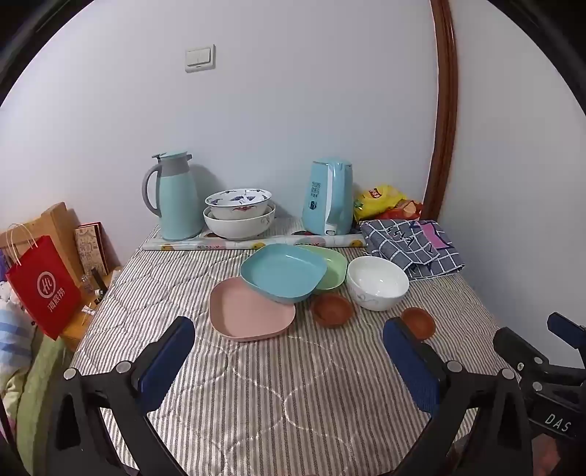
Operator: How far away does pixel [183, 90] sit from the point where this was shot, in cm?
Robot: 47.0 cm
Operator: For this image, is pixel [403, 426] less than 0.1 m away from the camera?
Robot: no
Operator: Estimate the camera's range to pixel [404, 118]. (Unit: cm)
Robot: 57.6 cm
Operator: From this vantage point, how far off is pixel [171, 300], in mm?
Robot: 400 mm
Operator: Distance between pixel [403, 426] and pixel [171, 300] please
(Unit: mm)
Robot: 457 mm
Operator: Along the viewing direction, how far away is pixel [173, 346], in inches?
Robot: 3.1 in
